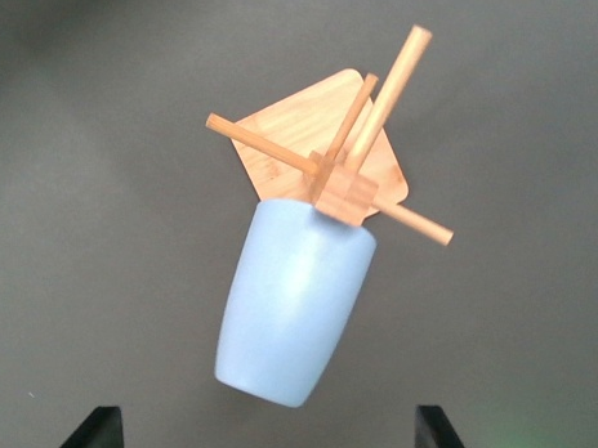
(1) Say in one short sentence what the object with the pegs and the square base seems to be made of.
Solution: It seems to be made of wood.
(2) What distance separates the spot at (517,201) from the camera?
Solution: 23.8 in
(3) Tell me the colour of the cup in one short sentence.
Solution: The cup is light blue.
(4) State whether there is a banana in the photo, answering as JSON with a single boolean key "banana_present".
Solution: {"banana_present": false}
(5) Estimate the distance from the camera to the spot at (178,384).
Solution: 24.8 in
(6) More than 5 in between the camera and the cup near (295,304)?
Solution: Yep
